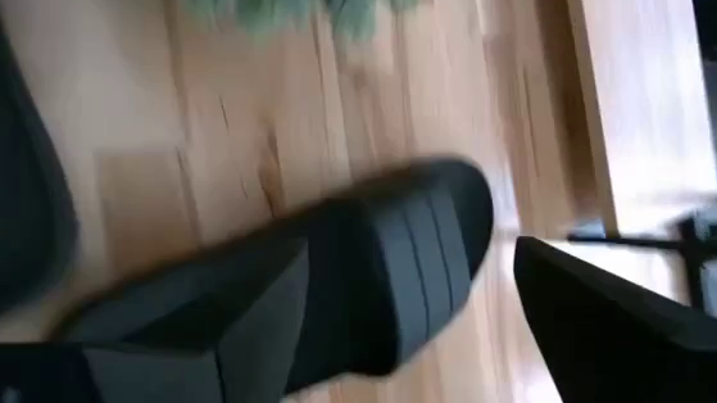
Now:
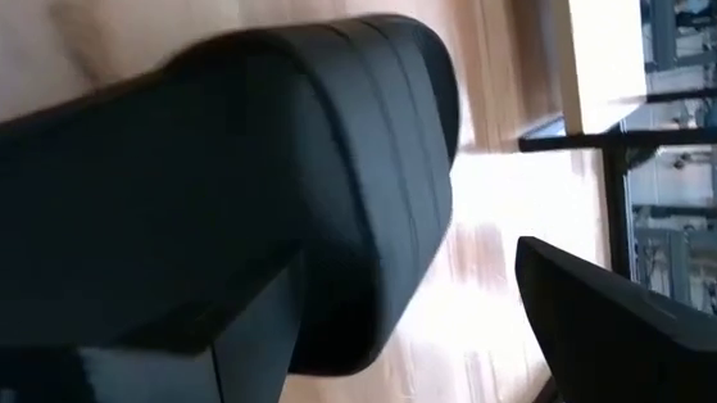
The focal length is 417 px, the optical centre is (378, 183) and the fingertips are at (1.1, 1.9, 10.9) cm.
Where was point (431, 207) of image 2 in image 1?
[447, 295]
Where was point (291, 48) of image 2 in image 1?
[363, 203]
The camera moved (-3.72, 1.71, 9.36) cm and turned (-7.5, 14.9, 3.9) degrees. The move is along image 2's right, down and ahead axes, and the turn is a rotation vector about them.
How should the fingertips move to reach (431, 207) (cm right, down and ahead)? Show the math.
Match in image 1: (447, 295)
Lens distortion: small
Without the rotation = (447, 295) rotated by (7.5, -14.9, -3.9) degrees = (343, 236)
Shift in x = 343 − 431 = -88 px
Pixels from centre = 343 − 378 = -35 px
Depth = (focal length × move right − pixels from centre × move ahead) / shift = (417 × (-3.72) − (-35) × 9.36) / (-88) = (-1551.24 − (-327.6)) / (-88) = -1223.64 / (-88) = 13.9 cm
Right of the camera = (x − centre x) × depth / focal length = (431 − 378) × 13.9 / 417 = 1.8 cm
Down from the camera = (y − centre y) × depth / focal length = (207 − 183) × 13.9 / 417 = 0.8 cm
Offset = (right, down, depth) − fingertips = (1.8, 0.8, 13.9) − (1.1, 1.9, 10.9) = (0.7, -1.1, 3.0) cm
If I closed now, would that point be between the fingertips? no
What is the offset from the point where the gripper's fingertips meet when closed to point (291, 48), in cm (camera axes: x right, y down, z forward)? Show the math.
Match in image 1: (363, 203)
Lens distortion: small
Without the rotation = (363, 203) rotated by (7.5, -14.9, -3.9) degrees = (250, 153)
Shift in y = 153 − 48 = 105 px
Pixels from centre = 153 − 183 = -30 px
Depth = (focal length × move down − pixels from centre × move ahead) / shift = (417 × 1.71 − (-30) × 9.36) / 105 = (713.07 − (-280.8)) / 105 = 993.87 / 105 = 9.5 cm
Right of the camera = (x − centre x) × depth / focal length = (291 − 378) × 9.5 / 417 = -2.0 cm
Down from the camera = (y − centre y) × depth / focal length = (48 − 183) × 9.5 / 417 = -3.1 cm
Offset = (right, down, depth) − fingertips = (-2.0, -3.1, 9.5) − (1.1, 1.9, 10.9) = (-3.1, -5.0, -1.4) cm
If I closed now, would that point be between the fingertips? no
